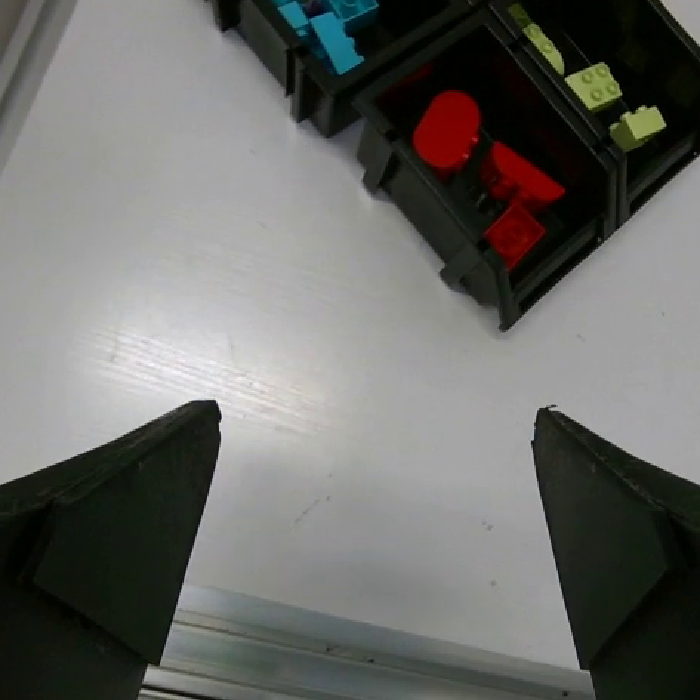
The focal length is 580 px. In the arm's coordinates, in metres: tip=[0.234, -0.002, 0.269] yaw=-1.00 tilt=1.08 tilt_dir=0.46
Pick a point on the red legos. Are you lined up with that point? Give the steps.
Red legos: pixel (521, 175)
Spot straight below the gripper: (308, 445)
Offset right in the image ≈ 0.144 m
Offset up in the image ≈ 0.196 m
Image right, in the arm's axes = (cos(yaw), sin(yaw)) = (cos(-1.00), sin(-1.00)) = (0.540, -0.841)
Image up, in the arm's axes = (-sin(yaw), cos(yaw)) = (0.841, 0.540)
Move = offset right × image right + offset up × image up = 0.144 × (0.540, -0.841) + 0.196 × (0.841, 0.540) = (0.243, -0.015) m
New position = tip + move = (0.234, -0.002) + (0.243, -0.015) = (0.477, -0.017) m
Length of the move = √(0.243² + (-0.015)²) = 0.243 m
Lined up (within 0.02 m)? 0.243 ≥ 0.02, so no
